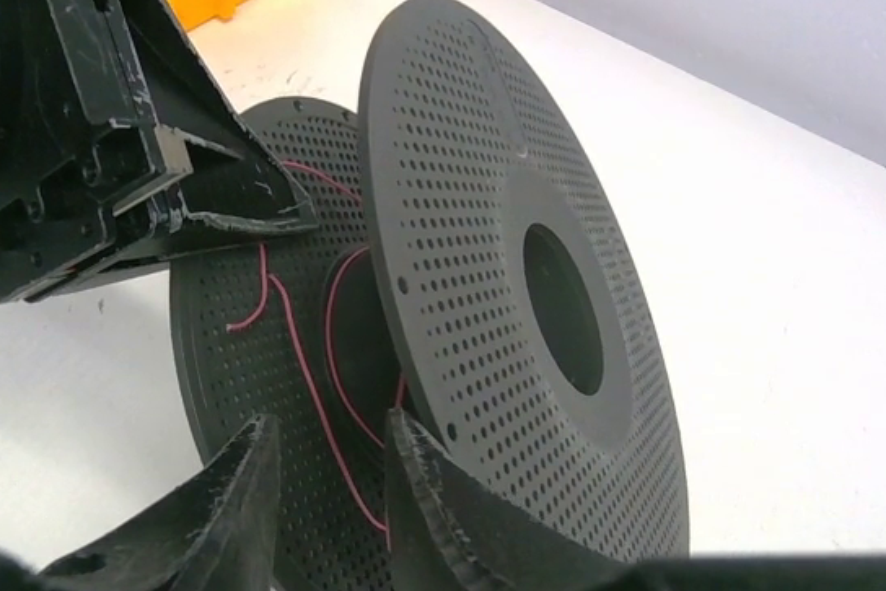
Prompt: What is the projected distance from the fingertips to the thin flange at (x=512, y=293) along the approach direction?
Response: Around 4.6cm

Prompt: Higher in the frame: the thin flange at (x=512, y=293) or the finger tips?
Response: The thin flange at (x=512, y=293)

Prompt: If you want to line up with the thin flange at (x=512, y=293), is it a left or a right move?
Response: Right

